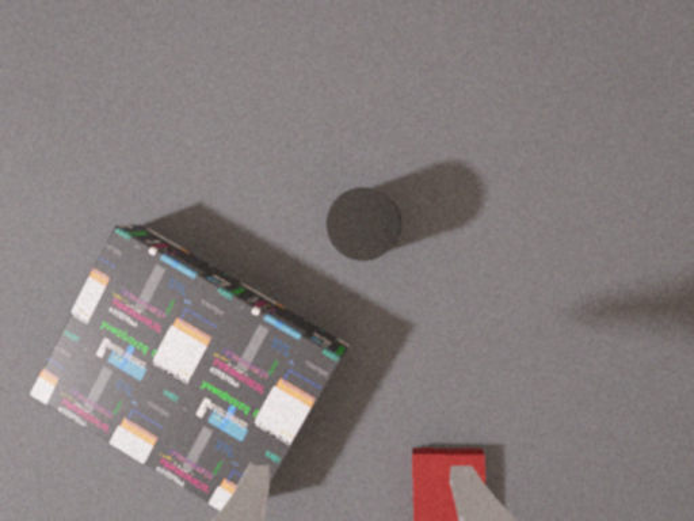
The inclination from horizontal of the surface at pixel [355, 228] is 0 degrees.
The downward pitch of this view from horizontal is 82 degrees.
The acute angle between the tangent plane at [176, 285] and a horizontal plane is 0 degrees.
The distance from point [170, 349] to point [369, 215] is 10.4 cm.
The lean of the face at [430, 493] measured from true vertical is 90 degrees.
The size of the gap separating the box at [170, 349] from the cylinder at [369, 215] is 3.8 cm.
